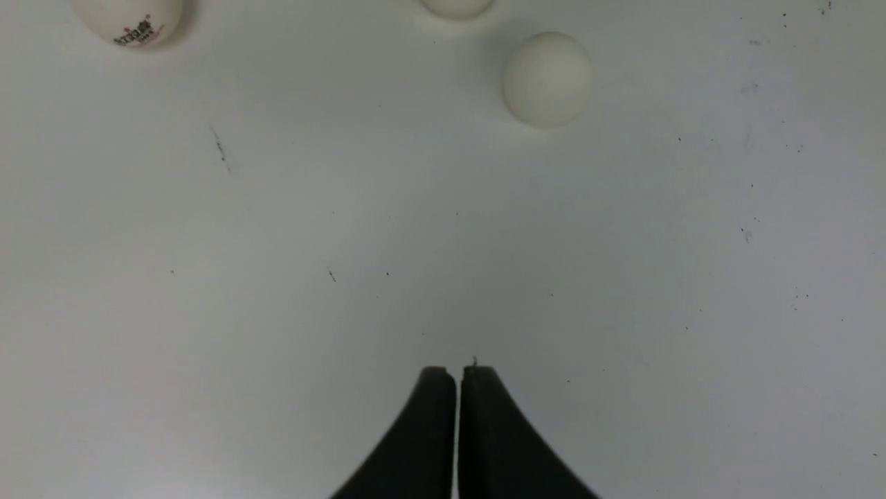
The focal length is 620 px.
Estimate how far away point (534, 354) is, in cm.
26.9
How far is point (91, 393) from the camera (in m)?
0.230
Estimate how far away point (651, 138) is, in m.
0.308
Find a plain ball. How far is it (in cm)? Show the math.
Position in the image: (547, 79)
Edge pixels: (538, 126), (555, 31)
Span in the image = √((555 − 538)² + (126 − 31)²) = 97 px
Real span ≈ 4.1 cm
Distance = focal length × real span ÷ span in the image = 620 × 4.1 ÷ 97 = 26.2 cm
